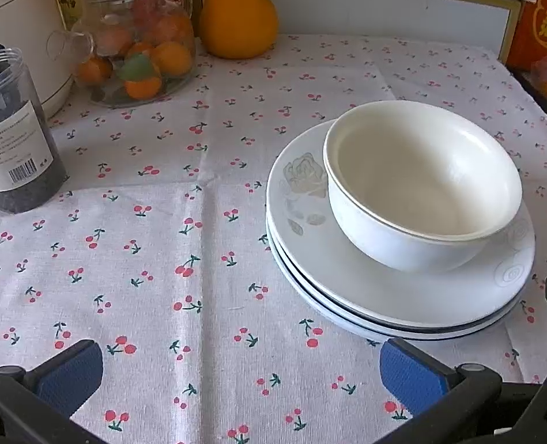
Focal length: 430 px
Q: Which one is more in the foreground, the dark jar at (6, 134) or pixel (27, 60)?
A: dark jar at (6, 134)
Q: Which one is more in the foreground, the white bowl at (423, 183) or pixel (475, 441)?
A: pixel (475, 441)
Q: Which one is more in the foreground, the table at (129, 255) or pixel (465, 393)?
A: pixel (465, 393)
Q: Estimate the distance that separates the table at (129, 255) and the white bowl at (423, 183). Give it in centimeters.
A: 20
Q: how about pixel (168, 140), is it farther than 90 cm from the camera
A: no
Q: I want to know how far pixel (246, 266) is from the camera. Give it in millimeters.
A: 270
